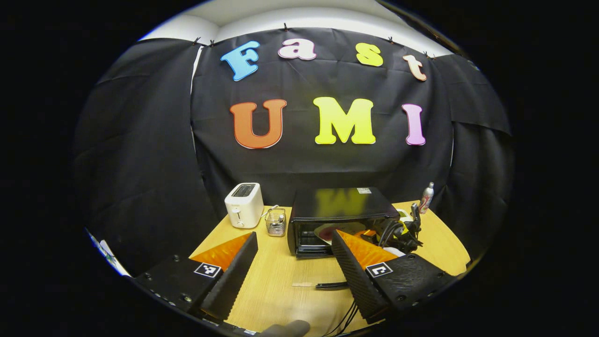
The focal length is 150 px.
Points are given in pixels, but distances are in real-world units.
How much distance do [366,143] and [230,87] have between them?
833mm

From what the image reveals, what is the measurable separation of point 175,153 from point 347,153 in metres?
0.892

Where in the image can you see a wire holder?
(276,221)

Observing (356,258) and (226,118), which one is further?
(226,118)

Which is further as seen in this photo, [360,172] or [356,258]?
[360,172]

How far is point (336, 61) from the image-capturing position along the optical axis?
1.979 ft

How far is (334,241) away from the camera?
13.5 cm

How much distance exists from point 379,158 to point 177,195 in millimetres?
1105

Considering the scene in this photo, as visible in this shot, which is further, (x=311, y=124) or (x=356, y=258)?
(x=311, y=124)

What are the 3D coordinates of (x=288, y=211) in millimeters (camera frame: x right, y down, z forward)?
(-46, 218, 699)

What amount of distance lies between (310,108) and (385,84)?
516mm

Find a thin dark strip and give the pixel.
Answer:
[331, 285]

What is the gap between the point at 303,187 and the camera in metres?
0.797

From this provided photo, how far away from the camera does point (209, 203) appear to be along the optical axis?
2.586 feet

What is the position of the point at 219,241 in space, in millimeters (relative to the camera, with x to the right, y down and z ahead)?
(-308, 307, 467)

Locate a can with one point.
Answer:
(427, 197)

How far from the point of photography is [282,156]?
76.1 cm

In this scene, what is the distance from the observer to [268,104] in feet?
2.268

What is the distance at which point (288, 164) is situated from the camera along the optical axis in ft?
2.526

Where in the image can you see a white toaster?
(244, 204)

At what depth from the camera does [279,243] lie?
492 mm
